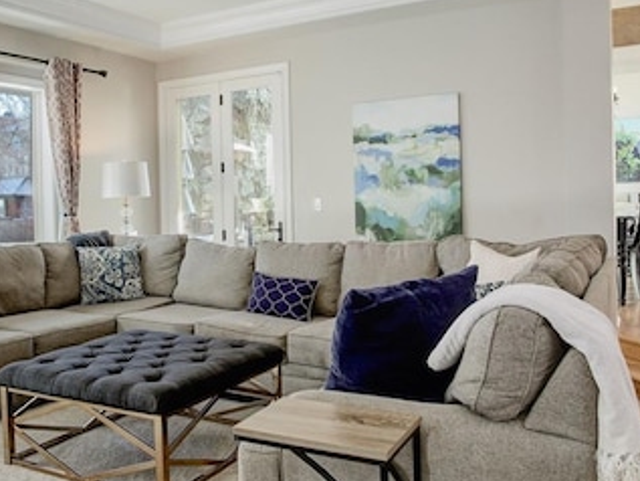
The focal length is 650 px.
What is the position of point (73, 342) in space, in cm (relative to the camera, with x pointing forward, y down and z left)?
(393, 62, 151)

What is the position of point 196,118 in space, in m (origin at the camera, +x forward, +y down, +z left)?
(6.30, -1.21, 1.22)

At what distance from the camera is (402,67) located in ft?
17.4

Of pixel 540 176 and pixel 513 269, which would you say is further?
pixel 540 176

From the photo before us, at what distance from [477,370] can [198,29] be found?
477 cm

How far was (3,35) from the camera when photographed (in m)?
4.97

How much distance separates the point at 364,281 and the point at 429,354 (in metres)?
2.07

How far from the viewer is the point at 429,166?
5.23m

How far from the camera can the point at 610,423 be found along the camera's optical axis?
163 centimetres

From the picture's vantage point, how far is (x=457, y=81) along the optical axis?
511 centimetres

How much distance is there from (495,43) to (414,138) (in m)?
0.93

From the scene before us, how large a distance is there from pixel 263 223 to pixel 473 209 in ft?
6.39

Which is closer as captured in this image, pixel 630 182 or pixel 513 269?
pixel 513 269

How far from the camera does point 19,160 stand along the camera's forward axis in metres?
5.35

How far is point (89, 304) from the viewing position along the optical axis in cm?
462

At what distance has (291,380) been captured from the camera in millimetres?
3768

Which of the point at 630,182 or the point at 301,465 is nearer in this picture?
the point at 301,465

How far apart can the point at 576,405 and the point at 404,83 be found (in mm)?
3998

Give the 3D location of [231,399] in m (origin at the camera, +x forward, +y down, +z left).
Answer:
(3.63, 0.88, 0.50)

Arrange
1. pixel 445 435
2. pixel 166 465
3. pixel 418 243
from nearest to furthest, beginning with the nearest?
pixel 445 435
pixel 166 465
pixel 418 243

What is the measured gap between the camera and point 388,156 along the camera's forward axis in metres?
5.38

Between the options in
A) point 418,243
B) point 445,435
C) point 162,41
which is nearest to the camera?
point 445,435

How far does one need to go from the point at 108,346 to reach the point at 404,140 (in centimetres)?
303
